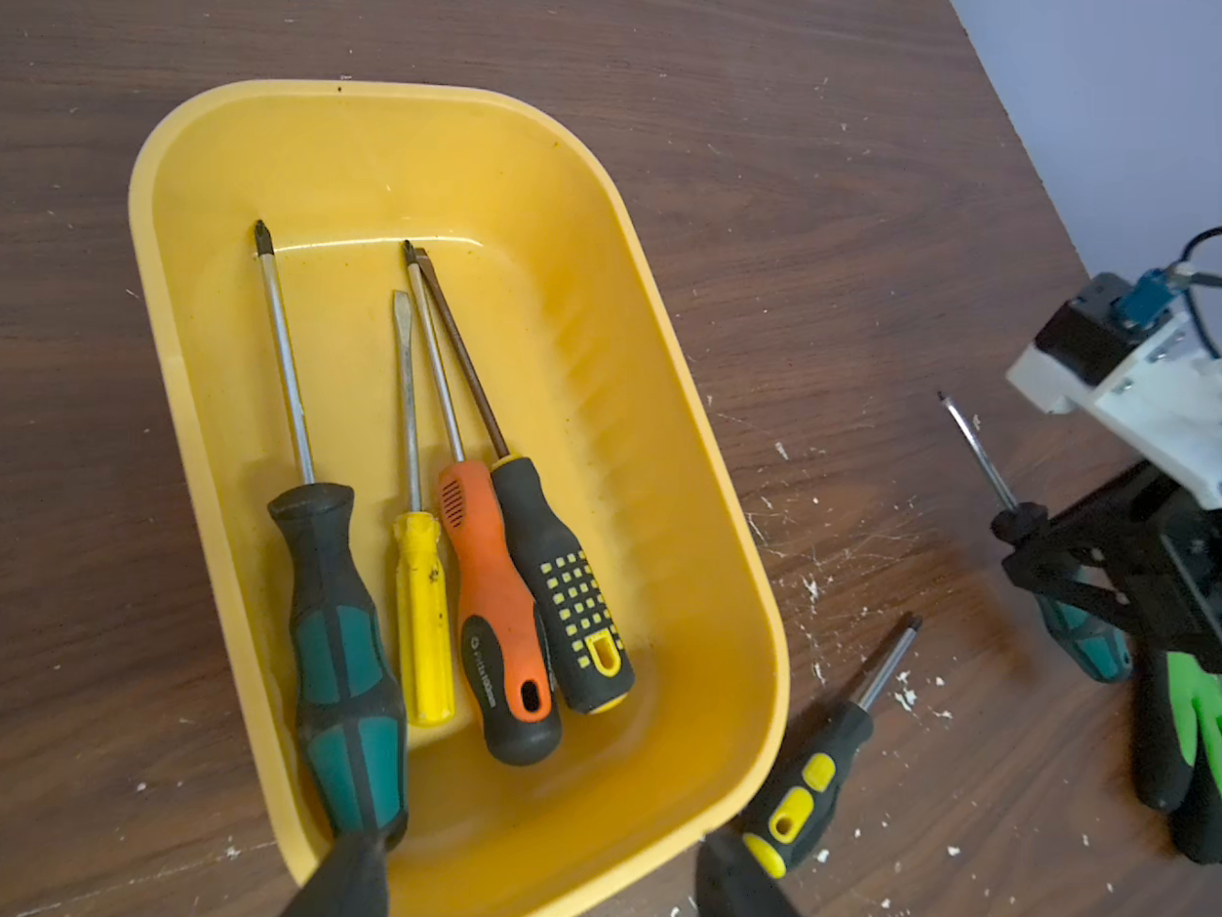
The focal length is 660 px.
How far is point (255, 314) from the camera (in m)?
0.25
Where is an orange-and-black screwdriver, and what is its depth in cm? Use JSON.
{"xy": [502, 639], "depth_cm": 22.0}
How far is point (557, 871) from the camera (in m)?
0.18
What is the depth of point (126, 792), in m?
0.20
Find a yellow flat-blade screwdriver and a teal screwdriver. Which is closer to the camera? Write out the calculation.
Yellow flat-blade screwdriver: pixel (424, 635), depth ≈ 22.4 cm
Teal screwdriver: pixel (352, 725), depth ≈ 19.3 cm
Depths: 19.3 < 22.4
Closer to the camera: teal screwdriver
